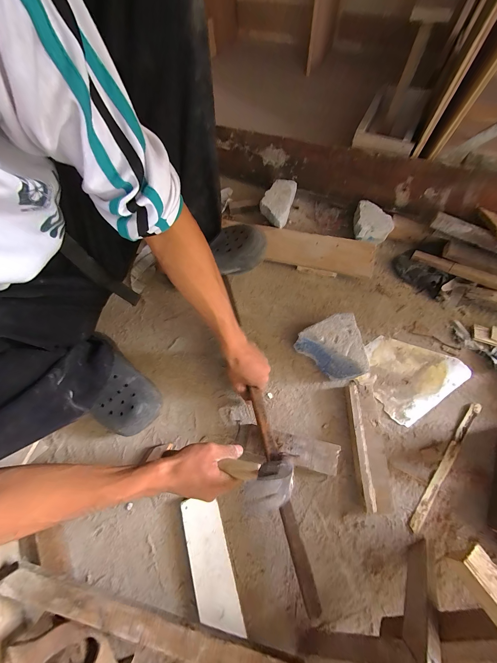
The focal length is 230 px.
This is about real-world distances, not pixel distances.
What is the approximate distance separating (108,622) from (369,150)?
3.538 feet

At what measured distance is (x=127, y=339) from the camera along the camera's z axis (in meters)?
0.56

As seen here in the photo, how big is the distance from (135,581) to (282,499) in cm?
32.5

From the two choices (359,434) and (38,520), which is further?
(359,434)

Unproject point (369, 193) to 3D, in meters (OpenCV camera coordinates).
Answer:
(0.331, -0.380, 0.624)

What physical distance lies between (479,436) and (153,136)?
73.6 cm

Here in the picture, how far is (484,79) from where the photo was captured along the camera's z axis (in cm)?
50.0

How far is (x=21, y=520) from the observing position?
0.26 m

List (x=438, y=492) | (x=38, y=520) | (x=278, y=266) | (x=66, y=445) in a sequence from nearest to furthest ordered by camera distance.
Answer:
(x=38, y=520)
(x=438, y=492)
(x=66, y=445)
(x=278, y=266)

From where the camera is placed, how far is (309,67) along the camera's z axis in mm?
839

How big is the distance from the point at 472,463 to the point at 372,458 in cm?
19.7

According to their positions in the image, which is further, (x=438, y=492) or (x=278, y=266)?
(x=278, y=266)

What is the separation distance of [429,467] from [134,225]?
627 millimetres

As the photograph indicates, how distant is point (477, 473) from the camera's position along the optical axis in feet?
1.40

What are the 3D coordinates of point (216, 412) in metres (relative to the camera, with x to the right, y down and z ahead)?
(-0.069, 0.174, 0.486)

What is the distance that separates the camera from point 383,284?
59.7 cm

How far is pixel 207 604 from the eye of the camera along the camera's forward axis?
1.171 ft

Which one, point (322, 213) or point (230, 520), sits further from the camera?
point (322, 213)

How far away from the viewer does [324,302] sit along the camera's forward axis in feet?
1.92

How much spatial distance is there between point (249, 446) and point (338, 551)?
226 millimetres

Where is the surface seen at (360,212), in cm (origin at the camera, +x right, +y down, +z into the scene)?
(29.8, -31.6, 60.4)

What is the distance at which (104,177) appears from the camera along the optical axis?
0.21m

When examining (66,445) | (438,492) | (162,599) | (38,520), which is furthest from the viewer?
(66,445)
